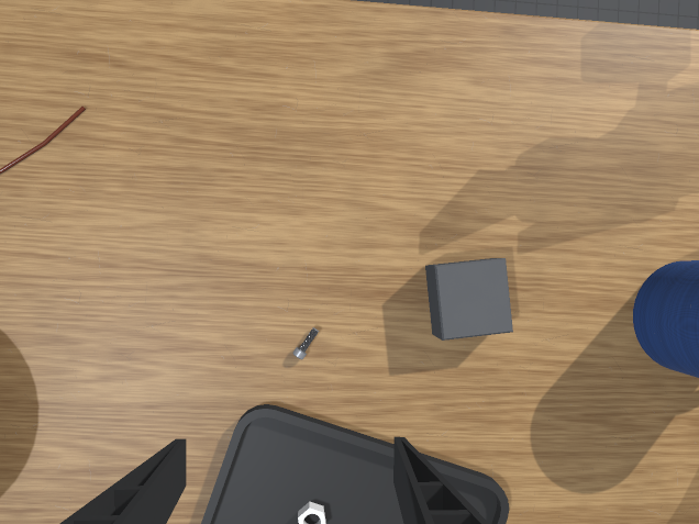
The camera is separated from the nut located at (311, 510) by 371 mm.
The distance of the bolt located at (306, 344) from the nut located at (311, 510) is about 121 mm.
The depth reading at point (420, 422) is 391 mm.
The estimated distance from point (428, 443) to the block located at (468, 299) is 120 mm.
